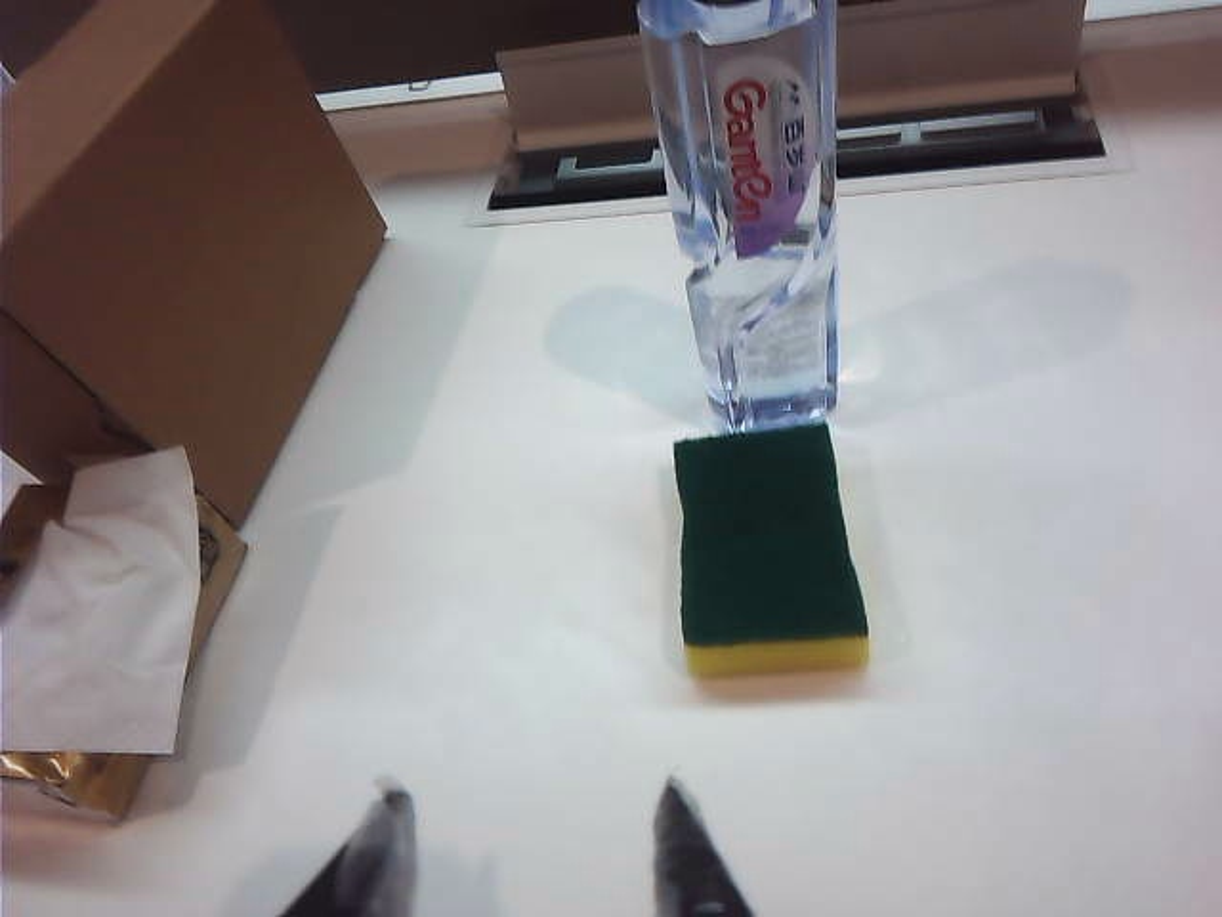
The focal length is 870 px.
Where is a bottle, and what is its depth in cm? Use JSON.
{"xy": [739, 71], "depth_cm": 26.0}
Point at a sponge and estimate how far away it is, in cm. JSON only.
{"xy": [774, 602], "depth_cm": 33.2}
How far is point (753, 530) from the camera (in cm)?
35.4
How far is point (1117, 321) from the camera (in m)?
0.416
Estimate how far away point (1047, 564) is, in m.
0.349
